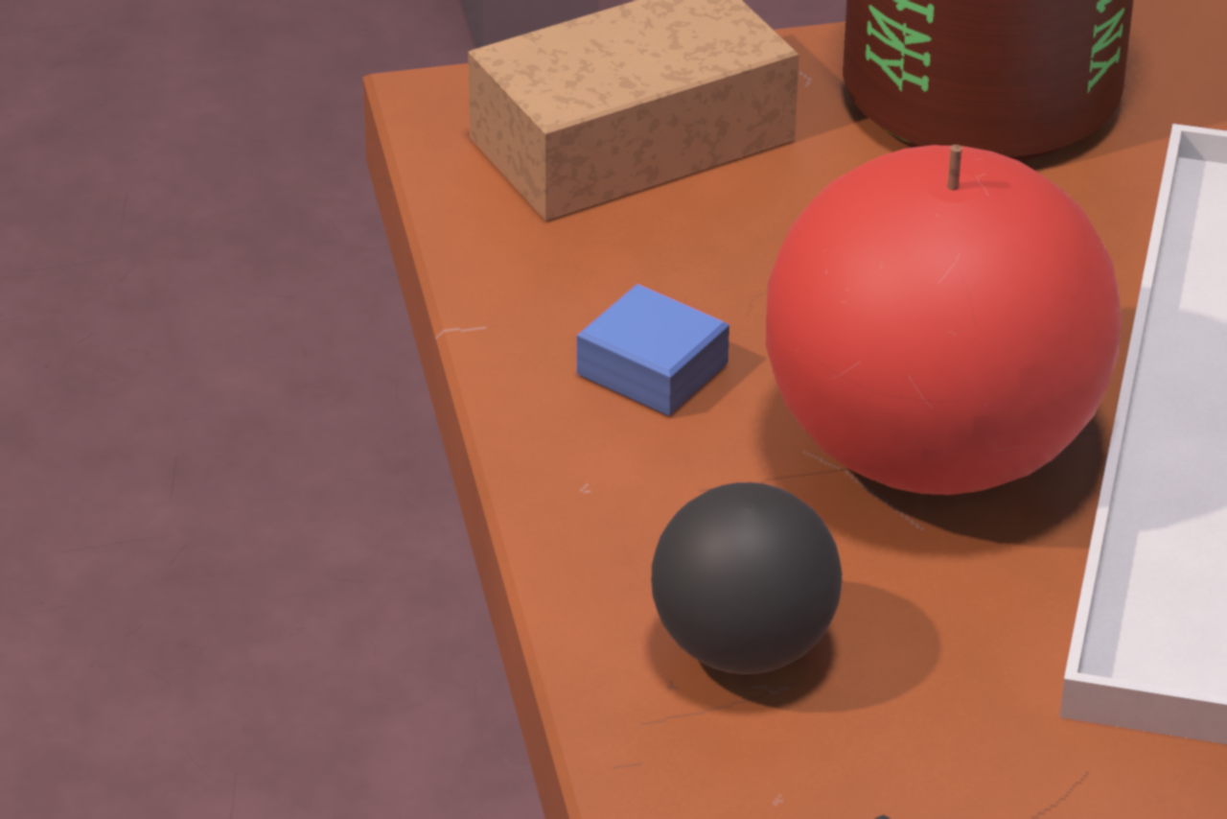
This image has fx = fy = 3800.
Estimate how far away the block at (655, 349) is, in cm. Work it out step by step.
True size ≈ 3.0 cm
Edges: (593, 321), (712, 376)
Apparent size = √((712 − 593)² + (376 − 321)²) = 131 px
Depth = focal length × true size ÷ apparent size = 3800 × 3.0 ÷ 131 = 87.0 cm
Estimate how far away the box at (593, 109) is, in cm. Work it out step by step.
True size ≈ 8.2 cm
Edges: (476, 145), (793, 49)
Apparent size = √((793 − 476)² + (145 − 49)²) = 331 px
Depth = focal length × true size ÷ apparent size = 3800 × 8.2 ÷ 331 = 94.1 cm
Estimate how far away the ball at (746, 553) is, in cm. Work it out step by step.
True size ≈ 3.9 cm
Edges: (746, 482), (746, 673)
Apparent size = 673 − 482 = 191 px
Depth = focal length × true size ÷ apparent size = 3800 × 3.9 ÷ 191 = 77.6 cm
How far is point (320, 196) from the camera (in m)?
2.516
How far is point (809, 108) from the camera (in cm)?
95.9
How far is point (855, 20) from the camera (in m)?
0.937
